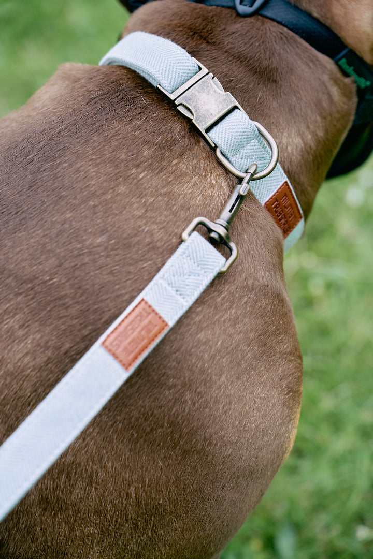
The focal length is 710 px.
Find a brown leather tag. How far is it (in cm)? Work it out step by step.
Position in the image: (134, 334)
Endpoints: (114, 358), (155, 310)
Apparent span = √((155 − 114)² + (358 − 310)²) = 63 px
True span ≈ 3.5 cm
Depth = focal length × true span / apparent span = 710 × 3.5 / 63 = 39.4 cm
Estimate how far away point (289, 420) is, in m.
0.46
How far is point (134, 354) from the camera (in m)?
0.39
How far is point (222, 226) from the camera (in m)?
0.42
